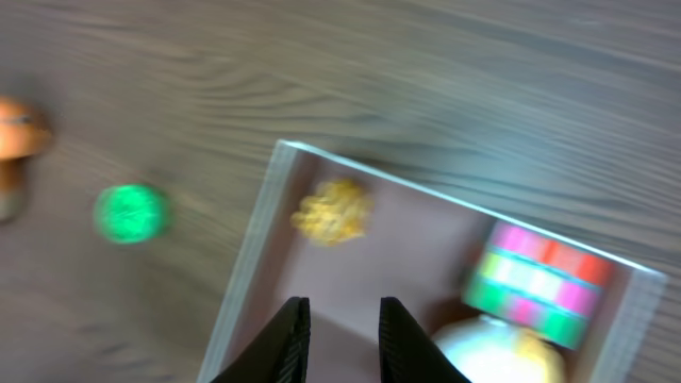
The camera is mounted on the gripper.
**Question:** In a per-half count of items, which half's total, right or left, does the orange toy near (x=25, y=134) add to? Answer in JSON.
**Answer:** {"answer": "left"}

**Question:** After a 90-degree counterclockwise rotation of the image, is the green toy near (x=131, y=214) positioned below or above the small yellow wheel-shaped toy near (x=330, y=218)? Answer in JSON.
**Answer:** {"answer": "below"}

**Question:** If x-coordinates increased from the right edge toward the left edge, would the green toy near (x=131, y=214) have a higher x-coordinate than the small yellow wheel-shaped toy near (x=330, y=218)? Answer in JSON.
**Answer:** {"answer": "yes"}

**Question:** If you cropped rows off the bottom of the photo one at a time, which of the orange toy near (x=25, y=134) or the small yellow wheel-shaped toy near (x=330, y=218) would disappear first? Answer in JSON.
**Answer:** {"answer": "the small yellow wheel-shaped toy"}

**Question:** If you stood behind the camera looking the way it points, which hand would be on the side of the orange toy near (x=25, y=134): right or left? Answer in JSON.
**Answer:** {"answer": "left"}

